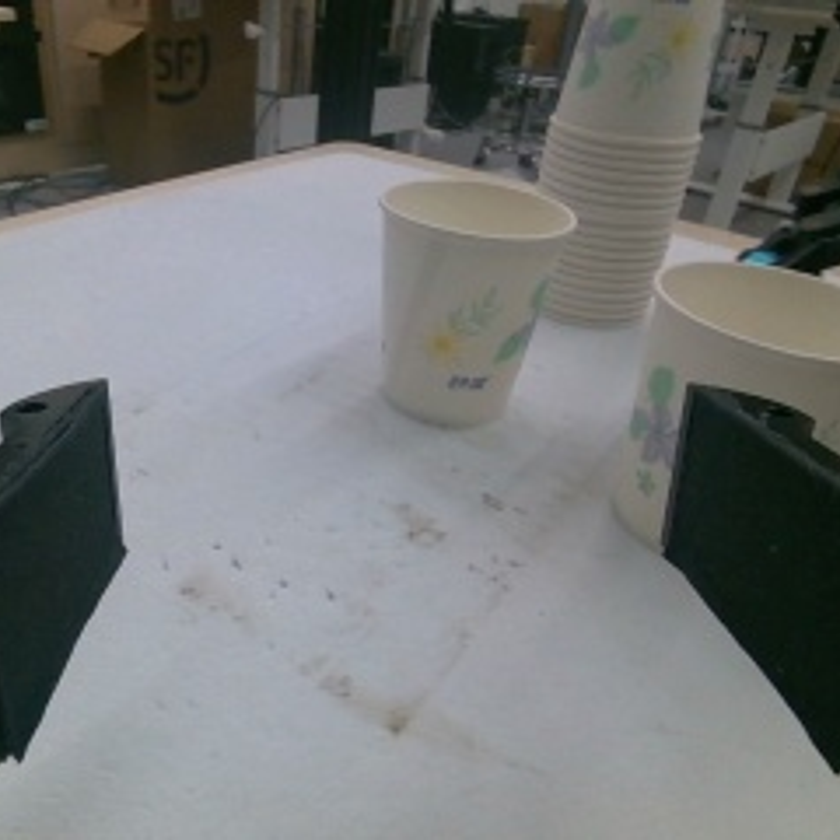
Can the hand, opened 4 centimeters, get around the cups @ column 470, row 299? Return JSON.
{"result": false}
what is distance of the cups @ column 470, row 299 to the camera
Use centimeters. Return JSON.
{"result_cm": 26.6}
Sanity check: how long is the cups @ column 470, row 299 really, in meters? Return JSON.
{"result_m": 0.100}
